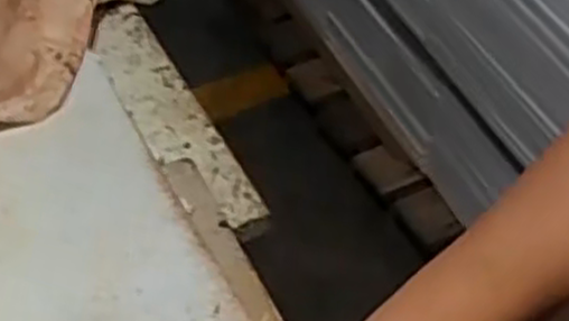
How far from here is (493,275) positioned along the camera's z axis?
332mm

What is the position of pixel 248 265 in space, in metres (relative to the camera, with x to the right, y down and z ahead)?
(-0.021, 0.059, 0.500)

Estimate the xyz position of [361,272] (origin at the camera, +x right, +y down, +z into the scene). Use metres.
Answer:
(0.136, 0.198, 1.584)

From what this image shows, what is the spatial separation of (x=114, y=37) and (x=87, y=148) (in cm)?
12.3

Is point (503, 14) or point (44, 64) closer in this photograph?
point (44, 64)

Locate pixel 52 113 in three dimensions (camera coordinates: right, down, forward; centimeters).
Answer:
(-15.4, -3.1, 58.2)

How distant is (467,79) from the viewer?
128.9cm

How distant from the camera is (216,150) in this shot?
574mm

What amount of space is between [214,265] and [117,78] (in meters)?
0.188

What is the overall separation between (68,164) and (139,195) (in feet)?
0.194

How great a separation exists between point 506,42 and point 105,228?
0.795 m

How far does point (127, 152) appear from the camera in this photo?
56.3cm

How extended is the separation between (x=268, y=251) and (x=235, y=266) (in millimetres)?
1079

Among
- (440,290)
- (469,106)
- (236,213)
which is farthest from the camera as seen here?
(469,106)

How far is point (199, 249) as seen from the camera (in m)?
0.505

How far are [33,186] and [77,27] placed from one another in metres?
0.142

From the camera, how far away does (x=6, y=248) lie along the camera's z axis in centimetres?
51.3

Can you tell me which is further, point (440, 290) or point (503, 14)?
point (503, 14)

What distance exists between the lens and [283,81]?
1840 mm

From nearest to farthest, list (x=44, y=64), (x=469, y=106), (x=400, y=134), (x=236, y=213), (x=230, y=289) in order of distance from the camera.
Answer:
1. (x=230, y=289)
2. (x=236, y=213)
3. (x=44, y=64)
4. (x=469, y=106)
5. (x=400, y=134)

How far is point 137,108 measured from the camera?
1.959 ft

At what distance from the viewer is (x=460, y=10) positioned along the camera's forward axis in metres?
1.206
